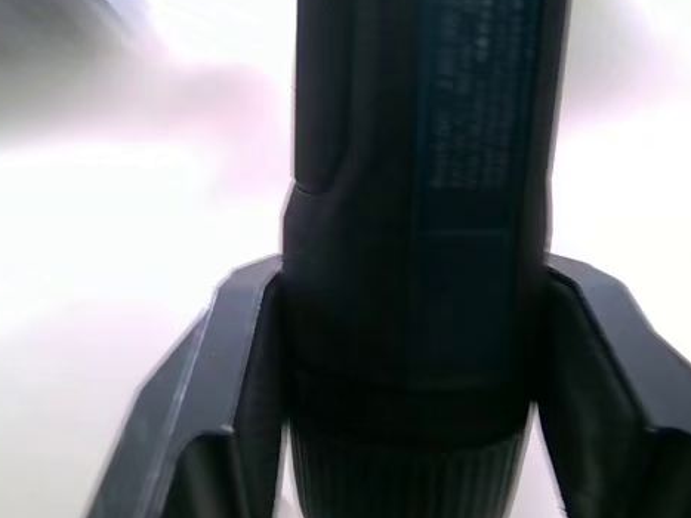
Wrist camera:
Question: Find out if point column 344, row 347 is farther than 5.3 centimeters from the camera
Options: Yes | No
Answer: Yes

Question: Find out if point column 332, row 401 is farther than 10 centimeters from the camera
Options: No | Yes
Answer: No

Question: Find out if point column 201, row 373 is farther than 4.1 centimeters from the camera
Options: No | Yes
Answer: Yes

Question: Find out if point column 341, row 250 is farther than 3 centimeters from the camera
Options: No | Yes
Answer: Yes

Question: Find out if point column 534, row 290 is farther than 10 centimeters from the camera
Options: No | Yes
Answer: No

Question: Find out if point column 555, row 345 is farther than 10 centimeters from the camera
Options: No | Yes
Answer: No

Question: From where this photo was taken, how far away is point column 452, row 37?
Options: 2 centimeters | 6 centimeters | 3 centimeters | 1 centimeter
Answer: 6 centimeters

Question: Kindly provide the distance between point column 332, row 401 and point column 201, row 373.
Options: 7 centimeters | 2 centimeters | 14 centimeters | 4 centimeters
Answer: 2 centimeters

